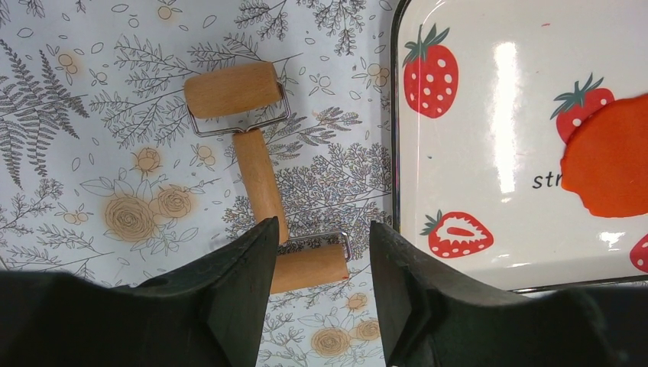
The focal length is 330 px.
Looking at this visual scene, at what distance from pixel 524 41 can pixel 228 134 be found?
225 millimetres

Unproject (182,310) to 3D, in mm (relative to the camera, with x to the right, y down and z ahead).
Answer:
(-24, 21, 55)

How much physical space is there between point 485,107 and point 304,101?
0.449ft

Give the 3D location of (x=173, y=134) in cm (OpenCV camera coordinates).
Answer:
(-11.4, -4.0, 24.5)

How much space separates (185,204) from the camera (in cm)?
26.7

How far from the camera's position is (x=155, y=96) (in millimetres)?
235

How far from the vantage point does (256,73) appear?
0.687 feet

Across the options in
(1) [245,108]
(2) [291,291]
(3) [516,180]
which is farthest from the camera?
(2) [291,291]

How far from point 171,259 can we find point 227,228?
5.9 cm

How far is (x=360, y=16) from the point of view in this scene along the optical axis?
223mm

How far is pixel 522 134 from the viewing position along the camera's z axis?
25.7cm

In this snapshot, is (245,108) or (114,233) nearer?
(245,108)

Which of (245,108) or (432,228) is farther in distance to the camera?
(432,228)

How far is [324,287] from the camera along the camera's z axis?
0.304 meters

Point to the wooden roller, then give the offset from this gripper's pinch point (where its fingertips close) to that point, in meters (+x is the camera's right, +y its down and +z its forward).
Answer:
(260, 184), offset (-0.045, -0.020, 0.088)

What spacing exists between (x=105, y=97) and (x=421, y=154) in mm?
237

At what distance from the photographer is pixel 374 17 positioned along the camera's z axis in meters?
0.224

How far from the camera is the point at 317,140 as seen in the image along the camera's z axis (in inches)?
9.95
